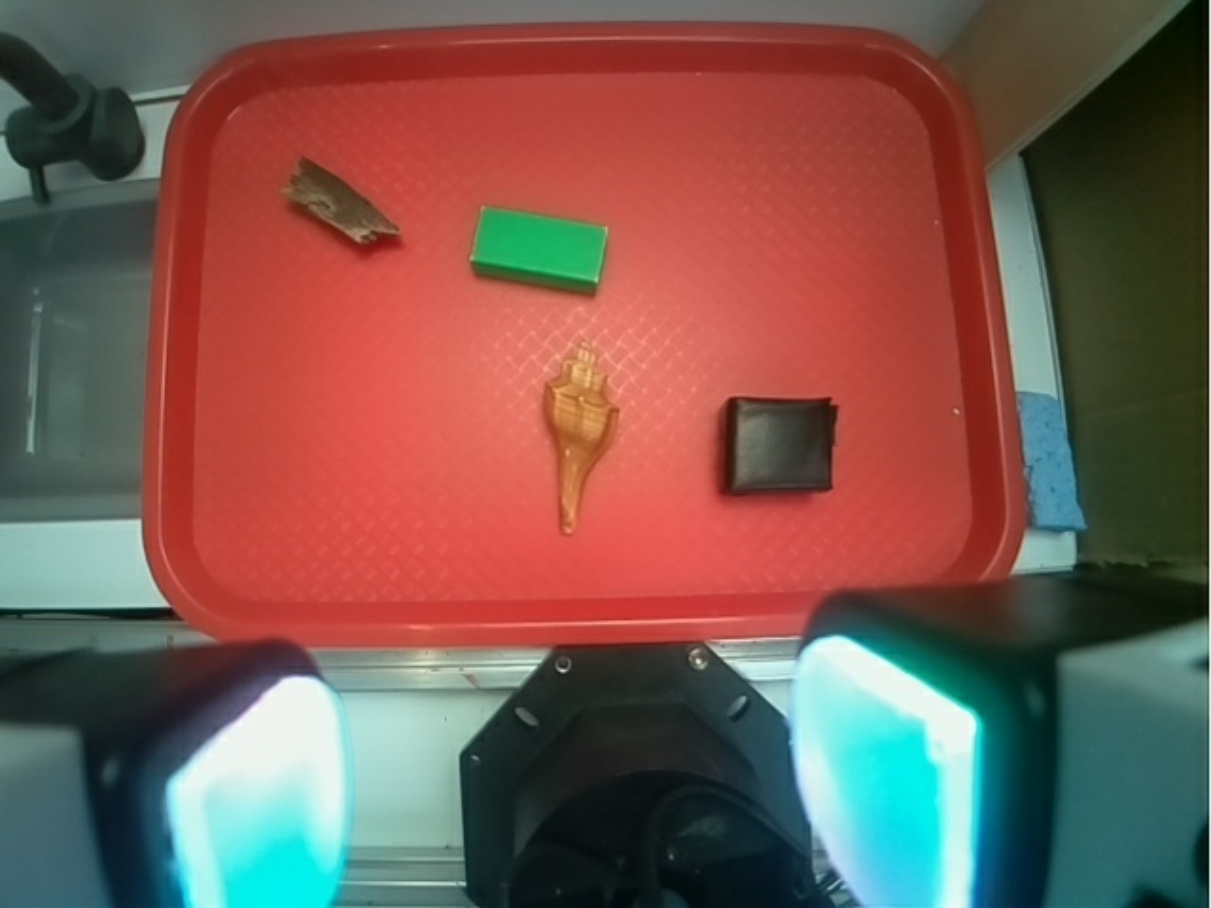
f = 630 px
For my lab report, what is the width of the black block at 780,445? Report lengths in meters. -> 0.05 m
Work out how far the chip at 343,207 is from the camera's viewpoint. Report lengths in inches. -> 11 in
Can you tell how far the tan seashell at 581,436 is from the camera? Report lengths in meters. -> 0.28 m
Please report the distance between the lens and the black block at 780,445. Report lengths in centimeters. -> 27 cm
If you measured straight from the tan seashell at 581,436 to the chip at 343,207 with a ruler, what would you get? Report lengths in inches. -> 6 in
